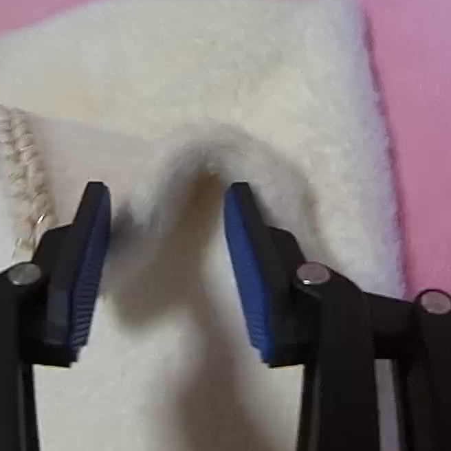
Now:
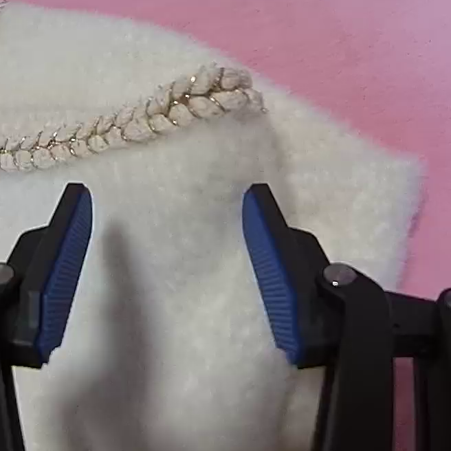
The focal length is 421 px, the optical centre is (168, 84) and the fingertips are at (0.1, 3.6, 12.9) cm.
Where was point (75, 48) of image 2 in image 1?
[59, 39]
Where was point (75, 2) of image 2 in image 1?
[49, 13]
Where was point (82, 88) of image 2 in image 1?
[80, 66]
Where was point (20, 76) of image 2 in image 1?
[29, 85]
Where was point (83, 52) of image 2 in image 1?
[70, 39]
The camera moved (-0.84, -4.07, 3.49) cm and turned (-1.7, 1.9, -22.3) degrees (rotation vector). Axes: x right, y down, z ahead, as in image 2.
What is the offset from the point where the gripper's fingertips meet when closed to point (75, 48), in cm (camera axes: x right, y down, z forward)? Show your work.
Match in image 1: (59, 39)
Lens distortion: small
With the camera's turn undone = (59, 39) rotated by (1.7, -1.9, 22.3) degrees = (72, -15)
Parallax in y = -15 − 48 = -63 px
Pixels from centre = -15 − 84 = -99 px
Depth = (focal length × move down − pixels from centre × move ahead) ÷ parallax = (421 × (-4.07) − (-99) × 3.49) ÷ (-63) = (-1713.47 − (-345.51)) ÷ (-63) = -1367.96 ÷ (-63) = 21.7 cm
Right of the camera = (x − centre x) × depth ÷ focal length = (75 − 168) × 21.7 ÷ 421 = -4.8 cm
Down from the camera = (y − centre y) × depth ÷ focal length = (48 − 84) × 21.7 ÷ 421 = -1.9 cm
From the fingertips = (right, down, depth) − fingertips = (-4.8, -1.9, 21.7) − (0.1, 3.6, 12.9) = (-4.9, -5.5, 8.8) cm
Would the fingertips close on that exact spot? no
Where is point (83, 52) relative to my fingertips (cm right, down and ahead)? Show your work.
Match in image 1: (70, 39)
Lens distortion: small
With the camera's turn undone = (70, 39) rotated by (1.7, -1.9, 22.3) degrees = (82, -11)
Parallax in y = -11 − 52 = -63 px
Pixels from centre = -11 − 84 = -95 px
Depth = (focal length × move down − pixels from centre × move ahead) ÷ parallax = (421 × (-4.07) − (-95) × 3.49) ÷ (-63) = (-1713.47 − (-331.55)) ÷ (-63) = -1381.92 ÷ (-63) = 21.9 cm
Right of the camera = (x − centre x) × depth ÷ focal length = (83 − 168) × 21.9 ÷ 421 = -4.4 cm
Down from the camera = (y − centre y) × depth ÷ focal length = (52 − 84) × 21.9 ÷ 421 = -1.7 cm
From the fingertips = (right, down, depth) − fingertips = (-4.4, -1.7, 21.9) − (0.1, 3.6, 12.9) = (-4.5, -5.3, 9.0) cm
Would the fingertips close on that exact spot? no
